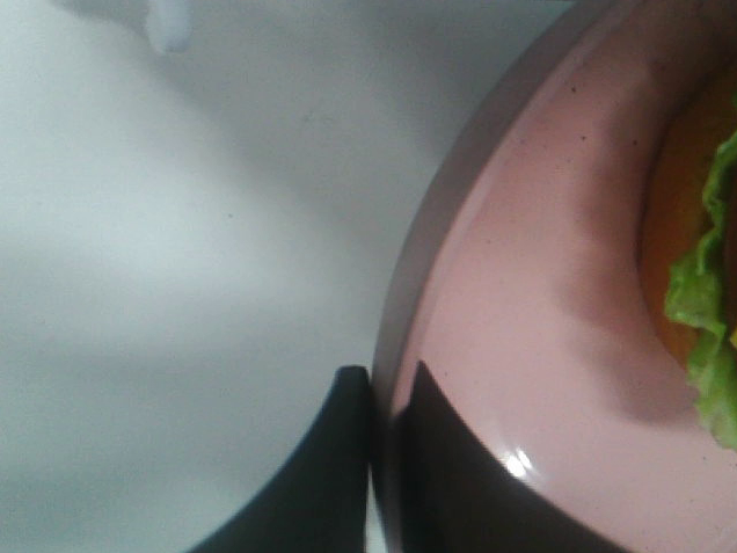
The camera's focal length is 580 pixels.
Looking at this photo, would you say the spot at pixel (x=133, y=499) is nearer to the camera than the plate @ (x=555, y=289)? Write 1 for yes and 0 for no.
0
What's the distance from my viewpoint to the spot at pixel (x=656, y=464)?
Its depth is about 15.2 cm.
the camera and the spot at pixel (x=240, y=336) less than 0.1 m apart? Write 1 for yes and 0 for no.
0
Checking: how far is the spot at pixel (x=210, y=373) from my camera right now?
About 21.2 cm.
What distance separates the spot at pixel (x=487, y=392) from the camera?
Looks like 13.3 cm.
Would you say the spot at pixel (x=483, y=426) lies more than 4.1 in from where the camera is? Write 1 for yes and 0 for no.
1
